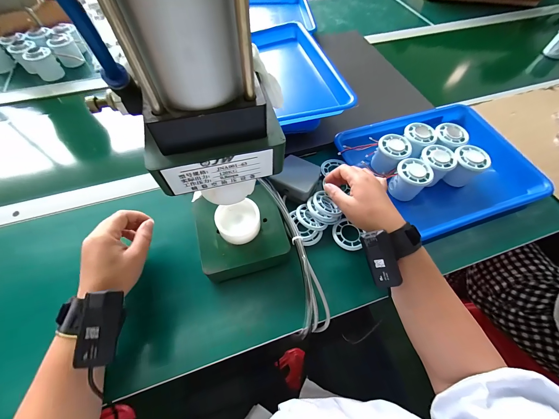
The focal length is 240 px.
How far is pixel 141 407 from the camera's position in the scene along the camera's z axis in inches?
35.59

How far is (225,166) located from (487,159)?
0.475m

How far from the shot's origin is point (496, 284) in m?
0.667

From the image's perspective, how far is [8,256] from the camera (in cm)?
43.3

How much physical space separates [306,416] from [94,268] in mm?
305

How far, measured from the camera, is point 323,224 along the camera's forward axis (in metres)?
0.403

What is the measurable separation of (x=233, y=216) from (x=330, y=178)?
170mm

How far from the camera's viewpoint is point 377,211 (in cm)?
32.9

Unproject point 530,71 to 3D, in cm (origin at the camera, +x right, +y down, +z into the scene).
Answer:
(79.5, -43.5, 76.6)

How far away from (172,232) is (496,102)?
0.802m

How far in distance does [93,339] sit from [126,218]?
0.144 m

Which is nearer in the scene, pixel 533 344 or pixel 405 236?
pixel 405 236

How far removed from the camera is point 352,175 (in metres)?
0.360

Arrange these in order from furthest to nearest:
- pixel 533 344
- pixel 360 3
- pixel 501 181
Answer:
pixel 360 3
pixel 533 344
pixel 501 181

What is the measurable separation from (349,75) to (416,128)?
331 mm

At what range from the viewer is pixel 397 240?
315 millimetres

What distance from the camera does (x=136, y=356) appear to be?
0.318m

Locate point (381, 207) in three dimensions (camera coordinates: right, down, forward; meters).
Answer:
(0.141, -0.002, 0.334)

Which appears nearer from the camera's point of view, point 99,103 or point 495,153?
point 99,103

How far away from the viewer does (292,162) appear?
0.448 metres

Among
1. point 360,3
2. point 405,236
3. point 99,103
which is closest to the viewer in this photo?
point 99,103

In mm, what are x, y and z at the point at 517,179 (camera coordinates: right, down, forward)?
(480, -60, 488)
